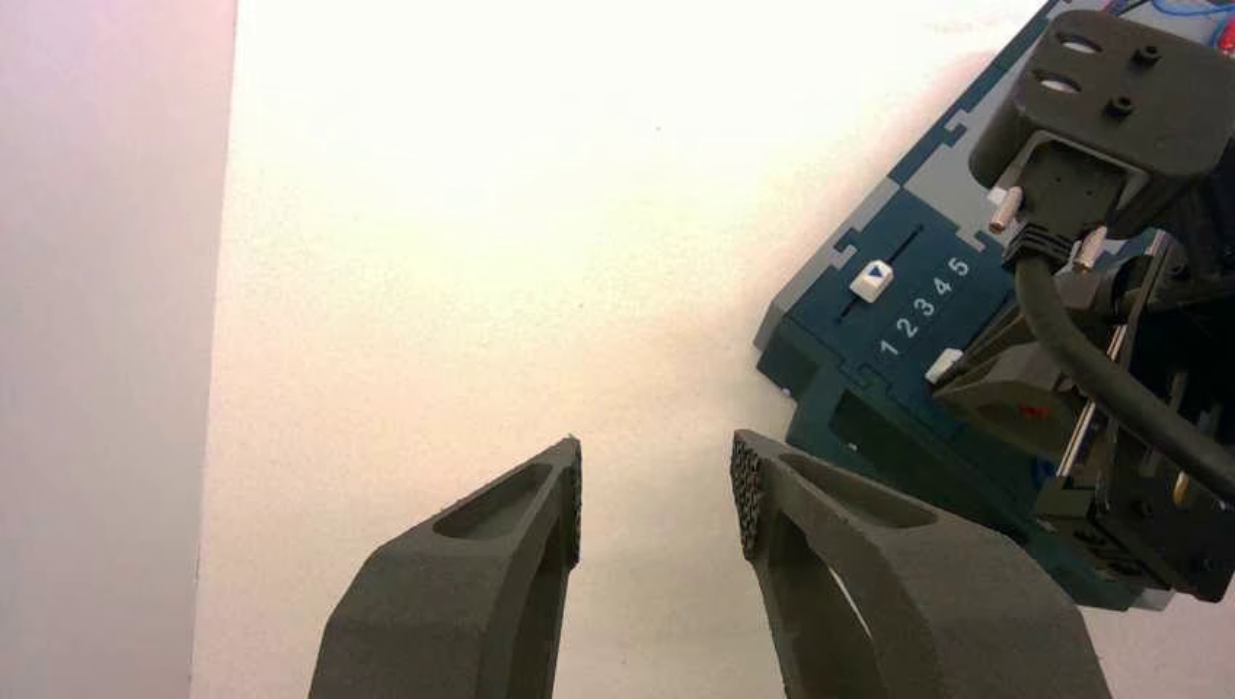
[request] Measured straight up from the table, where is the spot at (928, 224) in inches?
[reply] 3.5 inches
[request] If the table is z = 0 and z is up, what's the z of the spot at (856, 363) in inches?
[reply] 3.5 inches
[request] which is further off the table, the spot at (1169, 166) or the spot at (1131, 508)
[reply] the spot at (1169, 166)
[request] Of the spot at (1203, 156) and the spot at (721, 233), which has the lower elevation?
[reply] the spot at (721, 233)
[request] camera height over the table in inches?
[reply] 16.0 inches
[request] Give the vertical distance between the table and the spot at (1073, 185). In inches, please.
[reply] 10.5 inches
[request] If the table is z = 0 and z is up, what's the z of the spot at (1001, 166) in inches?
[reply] 10.2 inches
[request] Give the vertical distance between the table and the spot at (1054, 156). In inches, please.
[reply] 10.6 inches
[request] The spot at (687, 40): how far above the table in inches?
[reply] 0.0 inches
